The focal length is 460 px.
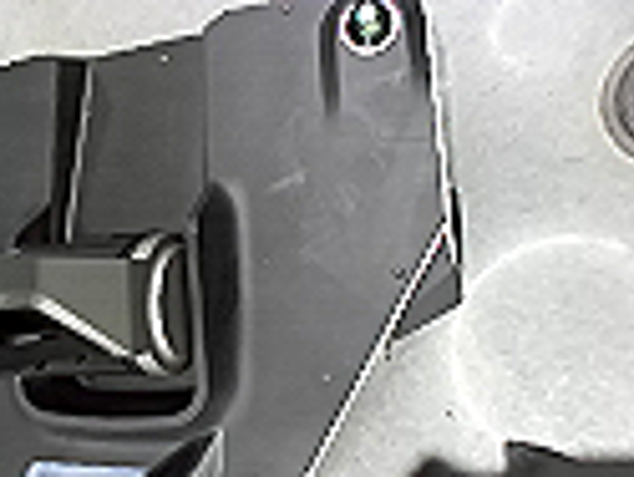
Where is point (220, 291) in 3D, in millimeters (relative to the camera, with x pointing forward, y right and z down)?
(421, -89, 49)

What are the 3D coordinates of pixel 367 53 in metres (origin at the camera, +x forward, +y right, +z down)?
(0.427, 0.047, -0.172)

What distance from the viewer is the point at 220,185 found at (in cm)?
44.4

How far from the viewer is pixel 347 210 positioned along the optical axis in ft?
1.358

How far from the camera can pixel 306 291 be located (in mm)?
411

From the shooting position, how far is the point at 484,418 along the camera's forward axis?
2.171 feet

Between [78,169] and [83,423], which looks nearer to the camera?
[83,423]

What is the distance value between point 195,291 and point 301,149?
0.163 metres

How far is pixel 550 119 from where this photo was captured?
65.2cm

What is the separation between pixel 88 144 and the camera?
544 millimetres

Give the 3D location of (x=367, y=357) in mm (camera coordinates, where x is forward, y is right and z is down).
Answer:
(391, 43, 102)

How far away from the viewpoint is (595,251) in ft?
2.106

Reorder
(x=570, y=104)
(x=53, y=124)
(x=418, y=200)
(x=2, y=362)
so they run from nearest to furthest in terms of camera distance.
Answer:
(x=2, y=362), (x=418, y=200), (x=53, y=124), (x=570, y=104)

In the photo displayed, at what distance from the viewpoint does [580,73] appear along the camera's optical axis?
0.647 metres

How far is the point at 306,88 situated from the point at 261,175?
0.308 ft

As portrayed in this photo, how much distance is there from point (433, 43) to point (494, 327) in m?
0.420

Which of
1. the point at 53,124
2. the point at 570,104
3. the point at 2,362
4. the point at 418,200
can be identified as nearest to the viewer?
the point at 2,362

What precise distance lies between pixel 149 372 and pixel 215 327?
0.221 ft

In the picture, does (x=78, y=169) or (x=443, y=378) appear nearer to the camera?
(x=78, y=169)

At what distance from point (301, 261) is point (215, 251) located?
80 mm

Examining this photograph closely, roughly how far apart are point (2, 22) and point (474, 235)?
95.6cm

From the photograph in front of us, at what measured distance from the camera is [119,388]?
0.478 metres
